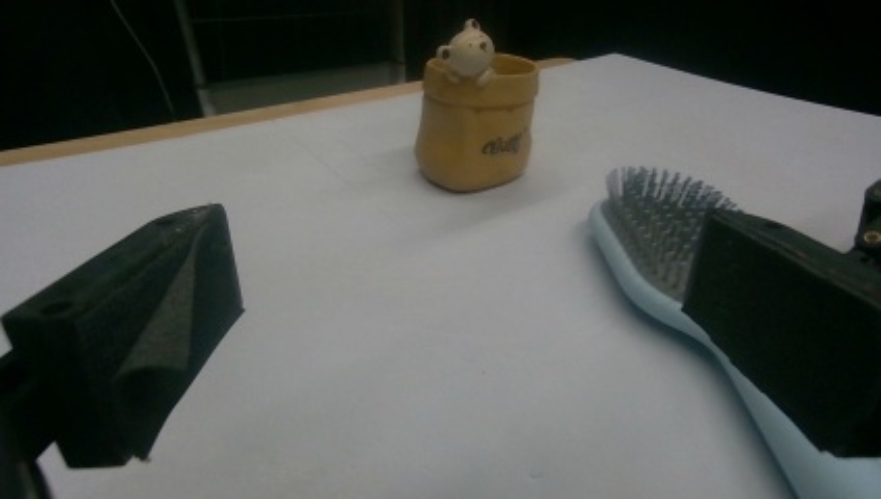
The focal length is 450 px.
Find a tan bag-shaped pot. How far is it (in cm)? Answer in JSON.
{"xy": [476, 125], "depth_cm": 28.9}
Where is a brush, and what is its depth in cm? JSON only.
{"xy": [645, 223], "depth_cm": 23.9}
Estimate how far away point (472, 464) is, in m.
0.156
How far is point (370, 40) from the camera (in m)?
1.772
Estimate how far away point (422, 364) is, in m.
0.191
